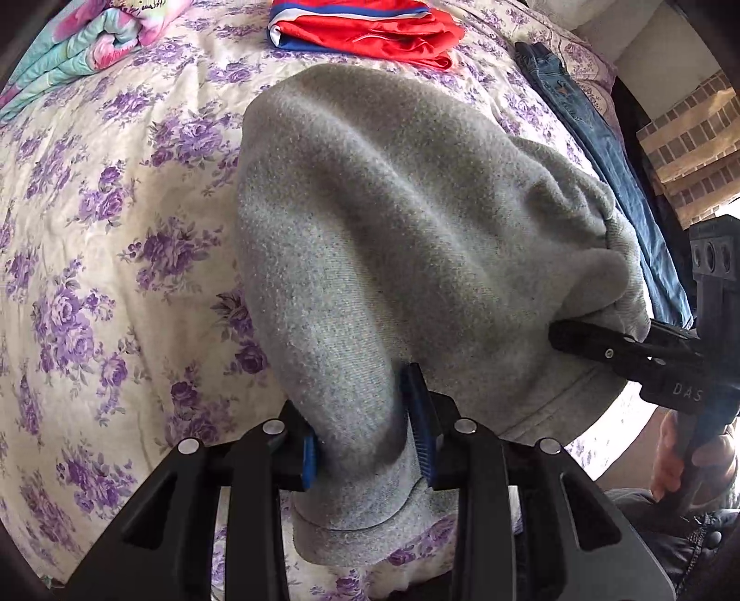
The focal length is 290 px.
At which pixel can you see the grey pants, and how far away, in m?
(416, 241), 0.099 m

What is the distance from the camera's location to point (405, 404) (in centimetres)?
9.9

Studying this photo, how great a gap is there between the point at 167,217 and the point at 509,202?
187 millimetres

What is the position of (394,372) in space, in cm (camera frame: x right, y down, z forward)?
(1.0, 2.6, 10.4)

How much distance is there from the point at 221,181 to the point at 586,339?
231 mm

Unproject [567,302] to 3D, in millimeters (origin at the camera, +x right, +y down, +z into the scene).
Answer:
(106, -1, 125)

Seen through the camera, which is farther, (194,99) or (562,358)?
(194,99)

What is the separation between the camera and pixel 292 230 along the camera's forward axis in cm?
9.1

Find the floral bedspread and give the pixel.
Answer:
[116, 231]

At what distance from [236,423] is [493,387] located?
132mm

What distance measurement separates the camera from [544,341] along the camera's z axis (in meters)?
0.133

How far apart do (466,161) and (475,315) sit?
0.205ft

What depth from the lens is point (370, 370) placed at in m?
0.093

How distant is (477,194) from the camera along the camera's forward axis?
105 millimetres

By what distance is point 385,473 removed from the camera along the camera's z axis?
89mm

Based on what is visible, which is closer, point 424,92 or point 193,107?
point 424,92

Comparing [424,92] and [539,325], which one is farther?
[539,325]

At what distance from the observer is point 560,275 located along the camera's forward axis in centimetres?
12.2

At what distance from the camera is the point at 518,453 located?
6.5 cm
